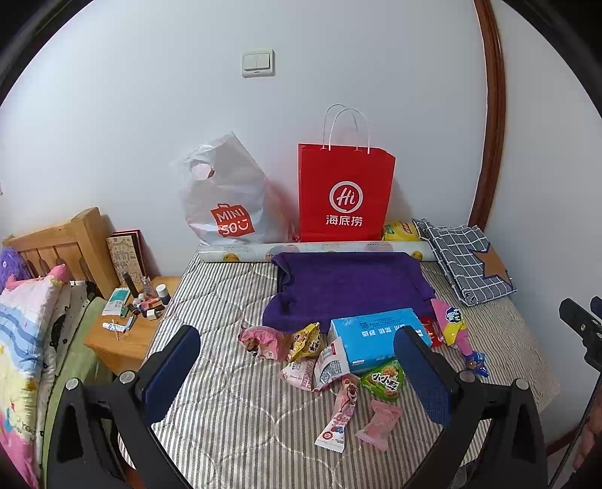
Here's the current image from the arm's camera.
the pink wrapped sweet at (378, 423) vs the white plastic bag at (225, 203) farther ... the white plastic bag
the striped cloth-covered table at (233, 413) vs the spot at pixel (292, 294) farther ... the spot at pixel (292, 294)
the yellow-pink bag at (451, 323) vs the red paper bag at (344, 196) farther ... the red paper bag
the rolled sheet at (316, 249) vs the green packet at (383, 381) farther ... the rolled sheet
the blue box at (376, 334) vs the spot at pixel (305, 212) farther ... the spot at pixel (305, 212)
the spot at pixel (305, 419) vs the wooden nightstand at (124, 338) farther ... the wooden nightstand at (124, 338)
